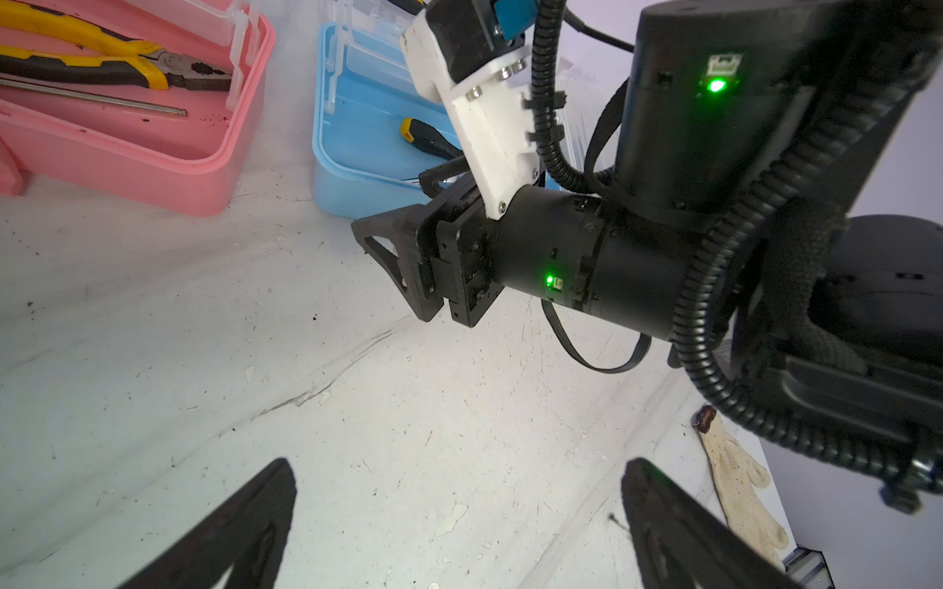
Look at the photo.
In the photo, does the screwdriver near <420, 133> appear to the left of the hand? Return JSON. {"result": true}
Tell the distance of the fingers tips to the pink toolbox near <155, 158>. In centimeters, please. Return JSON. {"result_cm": 24.2}
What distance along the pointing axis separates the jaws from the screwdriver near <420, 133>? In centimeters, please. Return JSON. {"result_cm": 35.0}
